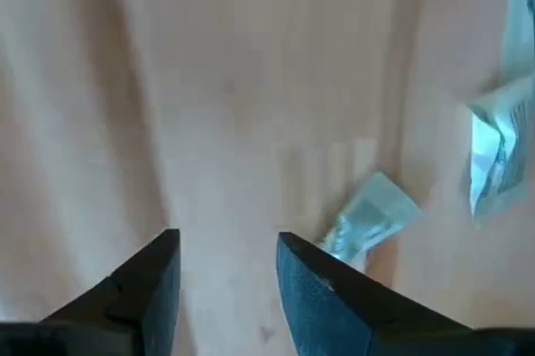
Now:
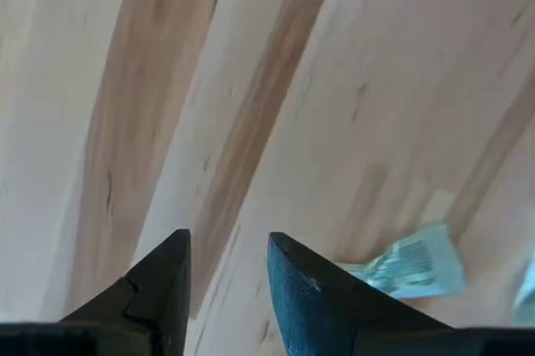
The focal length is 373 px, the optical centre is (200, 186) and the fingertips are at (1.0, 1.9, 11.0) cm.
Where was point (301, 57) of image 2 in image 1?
[142, 88]
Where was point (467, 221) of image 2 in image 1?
[398, 155]
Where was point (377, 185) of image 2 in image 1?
[297, 165]
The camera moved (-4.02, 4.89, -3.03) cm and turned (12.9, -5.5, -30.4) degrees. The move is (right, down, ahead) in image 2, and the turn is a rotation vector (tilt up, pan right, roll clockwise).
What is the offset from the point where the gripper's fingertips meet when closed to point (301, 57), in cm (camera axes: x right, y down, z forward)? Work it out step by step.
Same point in image 1: (142, 88)
Lens distortion: small
Without the rotation = (142, 88) rotated by (-12.9, 5.5, 30.4) degrees = (212, 165)
Shift in y = 165 - 57 = 108 px
Pixels from centre = 165 - 186 = -21 px
Depth = (focal length * move down - pixels from centre * move ahead) / shift = (373 * 4.89 - (-21) * (-3.03)) / 108 = (1823.97 - 63.63) / 108 = 1760.34 / 108 = 16.3 cm
Right of the camera = (x - centre x) * depth / focal length = (301 - 200) * 16.3 / 373 = 4.4 cm
Down from the camera = (y - centre y) * depth / focal length = (57 - 186) * 16.3 / 373 = -5.6 cm
From the fingertips = (right, down, depth) - fingertips = (4.4, -5.6, 16.3) - (1.0, 1.9, 11.0) = (3.4, -7.5, 5.3) cm
Between the fingers? no
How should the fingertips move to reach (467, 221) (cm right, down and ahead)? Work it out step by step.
Same point in image 1: (398, 155)
Lens distortion: small
Without the rotation = (398, 155) rotated by (-12.9, 5.5, 30.4) degrees = (418, 362)
Shift in y = 362 - 221 = 141 px
Pixels from centre = 362 - 186 = 176 px
Depth = (focal length * move down - pixels from centre * move ahead) / shift = (373 * 4.89 - 176 * (-3.03)) / 141 = (1823.97 - (-533.28)) / 141 = 2357.25 / 141 = 16.7 cm
Right of the camera = (x - centre x) * depth / focal length = (467 - 200) * 16.7 / 373 = 12.0 cm
Down from the camera = (y - centre y) * depth / focal length = (221 - 186) * 16.7 / 373 = 1.6 cm
From the fingertips = (right, down, depth) - fingertips = (12.0, 1.6, 16.7) - (1.0, 1.9, 11.0) = (11.0, -0.3, 5.7) cm
Between the fingers? no
